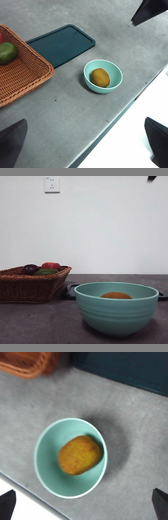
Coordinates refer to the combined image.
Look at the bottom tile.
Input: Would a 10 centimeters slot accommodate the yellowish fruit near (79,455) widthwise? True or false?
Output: True
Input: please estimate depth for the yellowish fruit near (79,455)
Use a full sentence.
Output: The yellowish fruit near (79,455) lies at roughly 27.9 centimeters from the camera.
